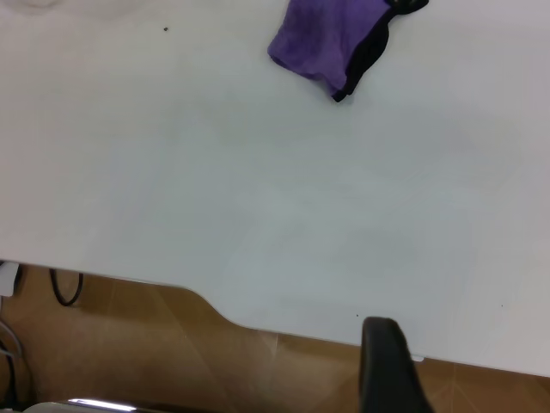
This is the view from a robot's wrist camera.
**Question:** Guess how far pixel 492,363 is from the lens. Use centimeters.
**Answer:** About 41.3 cm.

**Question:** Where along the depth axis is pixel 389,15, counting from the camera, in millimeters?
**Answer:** About 491 mm.

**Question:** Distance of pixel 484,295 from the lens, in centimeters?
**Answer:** About 42.6 cm.

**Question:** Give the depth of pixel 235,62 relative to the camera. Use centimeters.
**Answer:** About 49.4 cm.

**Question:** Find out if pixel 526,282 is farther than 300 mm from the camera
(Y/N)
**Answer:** Y.

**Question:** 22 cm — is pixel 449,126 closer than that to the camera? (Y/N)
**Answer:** N.

